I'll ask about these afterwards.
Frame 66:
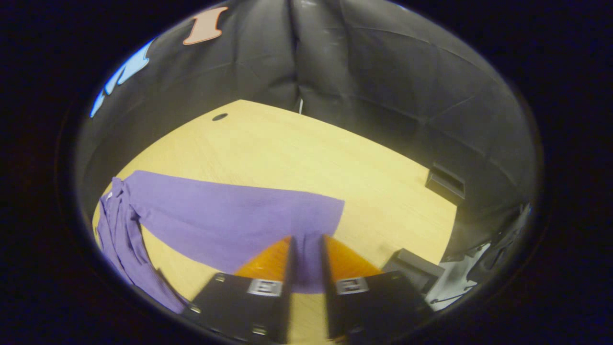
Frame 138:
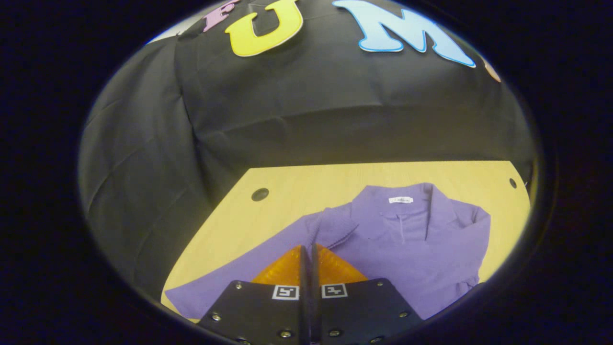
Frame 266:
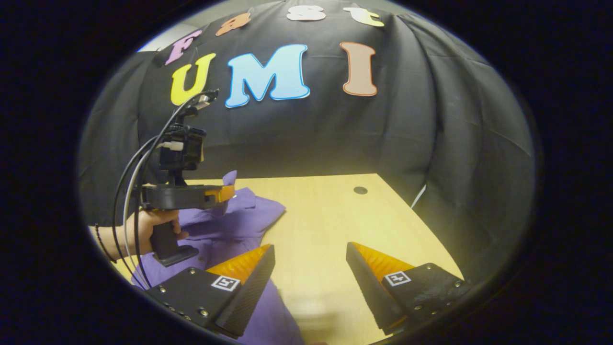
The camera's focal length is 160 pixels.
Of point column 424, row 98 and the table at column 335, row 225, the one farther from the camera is point column 424, row 98.
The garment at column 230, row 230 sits 13.6 in from the camera.
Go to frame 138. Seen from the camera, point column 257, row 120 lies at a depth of 18.0 in.
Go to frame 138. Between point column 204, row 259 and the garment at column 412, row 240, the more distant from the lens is point column 204, row 259.
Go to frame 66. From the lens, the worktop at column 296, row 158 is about 8.4 in away.
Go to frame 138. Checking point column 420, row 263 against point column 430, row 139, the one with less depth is point column 420, row 263.
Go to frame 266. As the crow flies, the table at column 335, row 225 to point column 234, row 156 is 20.3 in.
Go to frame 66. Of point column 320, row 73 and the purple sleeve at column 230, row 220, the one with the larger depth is point column 320, row 73.
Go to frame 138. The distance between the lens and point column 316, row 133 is 16.6 in.
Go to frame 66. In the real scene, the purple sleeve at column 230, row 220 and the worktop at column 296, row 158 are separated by 5.1 in, point to point.
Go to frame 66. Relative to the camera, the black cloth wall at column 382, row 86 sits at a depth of 14.0 in.
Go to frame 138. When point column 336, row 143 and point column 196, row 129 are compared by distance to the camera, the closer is point column 336, row 143.
